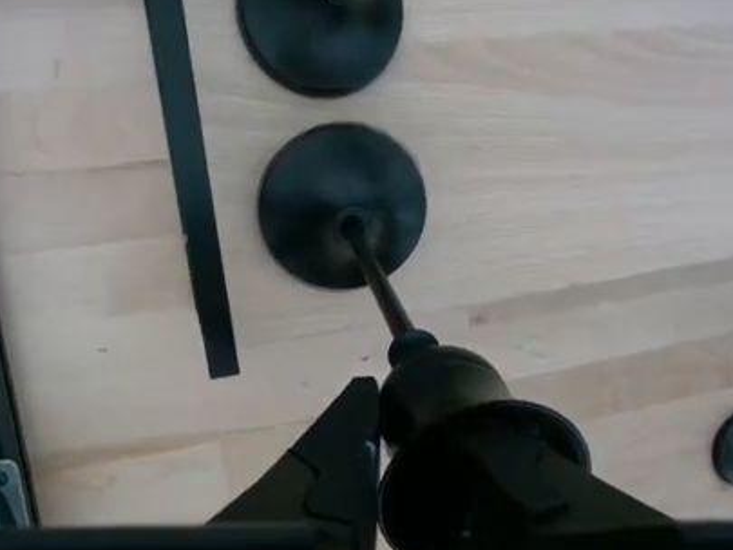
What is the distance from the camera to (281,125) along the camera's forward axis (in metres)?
0.238

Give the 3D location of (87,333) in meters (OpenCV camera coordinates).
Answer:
(-0.175, 0.037, 0.356)

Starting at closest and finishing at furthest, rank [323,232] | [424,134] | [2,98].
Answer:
[323,232] < [424,134] < [2,98]

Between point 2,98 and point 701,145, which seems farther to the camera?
point 2,98

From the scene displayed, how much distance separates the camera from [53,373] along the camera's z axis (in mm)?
352

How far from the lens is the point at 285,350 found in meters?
0.397

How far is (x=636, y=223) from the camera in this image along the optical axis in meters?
0.297

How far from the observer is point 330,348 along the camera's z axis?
40.7 cm

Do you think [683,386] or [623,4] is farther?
[683,386]

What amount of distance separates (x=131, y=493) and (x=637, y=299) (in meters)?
0.410

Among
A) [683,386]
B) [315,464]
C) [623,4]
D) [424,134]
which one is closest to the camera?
[315,464]

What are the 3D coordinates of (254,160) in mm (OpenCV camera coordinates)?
(-46, -46, 236)

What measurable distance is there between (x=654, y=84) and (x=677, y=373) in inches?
11.88

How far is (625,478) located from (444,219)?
0.355 metres

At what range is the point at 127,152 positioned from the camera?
356 mm

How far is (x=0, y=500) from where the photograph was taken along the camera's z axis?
12.81 inches

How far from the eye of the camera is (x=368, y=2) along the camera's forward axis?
0.233m

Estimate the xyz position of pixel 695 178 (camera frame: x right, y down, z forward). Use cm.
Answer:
(16.7, -4.9, 30.6)

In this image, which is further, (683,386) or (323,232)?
(683,386)

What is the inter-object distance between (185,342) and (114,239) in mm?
79

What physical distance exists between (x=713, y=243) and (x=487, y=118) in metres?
0.146

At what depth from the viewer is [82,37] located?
34.3 cm

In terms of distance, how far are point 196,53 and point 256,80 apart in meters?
0.025
